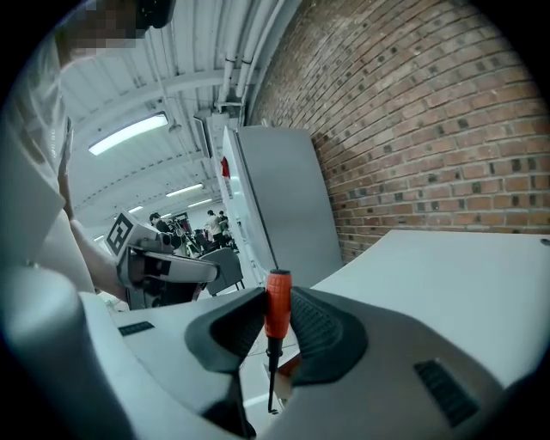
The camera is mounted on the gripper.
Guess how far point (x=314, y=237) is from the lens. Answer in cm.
79.9 cm, roughly.
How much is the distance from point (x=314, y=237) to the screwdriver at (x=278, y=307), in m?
The distance is about 0.738 m.
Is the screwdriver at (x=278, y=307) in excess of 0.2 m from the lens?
no
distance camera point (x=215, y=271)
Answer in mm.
I'd estimate 162 mm.
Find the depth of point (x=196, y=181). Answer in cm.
Around 358.5 cm.
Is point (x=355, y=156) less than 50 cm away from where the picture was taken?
no
